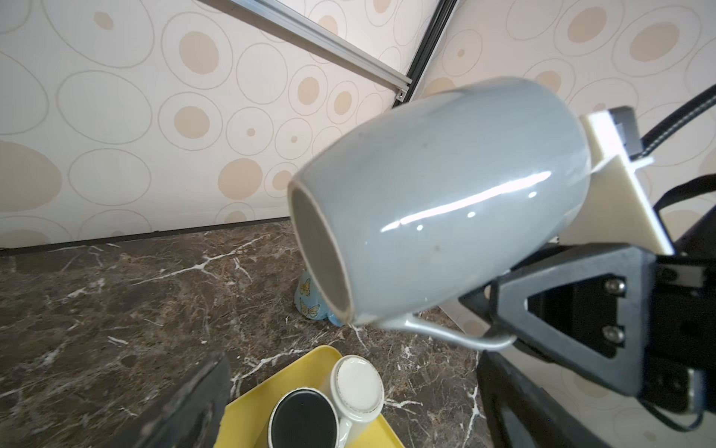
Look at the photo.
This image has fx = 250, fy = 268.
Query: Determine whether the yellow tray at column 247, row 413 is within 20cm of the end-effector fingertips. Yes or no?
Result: no
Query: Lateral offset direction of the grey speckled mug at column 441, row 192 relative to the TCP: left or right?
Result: right
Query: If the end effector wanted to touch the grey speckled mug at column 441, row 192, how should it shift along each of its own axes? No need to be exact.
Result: right 3cm / up 6cm / forward 1cm
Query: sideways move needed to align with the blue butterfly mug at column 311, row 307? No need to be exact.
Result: left 8cm
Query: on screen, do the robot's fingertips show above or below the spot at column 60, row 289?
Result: below
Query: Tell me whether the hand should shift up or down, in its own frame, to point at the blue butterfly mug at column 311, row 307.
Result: down
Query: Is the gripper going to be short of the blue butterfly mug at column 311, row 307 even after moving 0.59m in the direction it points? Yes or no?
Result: no
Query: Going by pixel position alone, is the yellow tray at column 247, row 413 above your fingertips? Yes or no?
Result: no
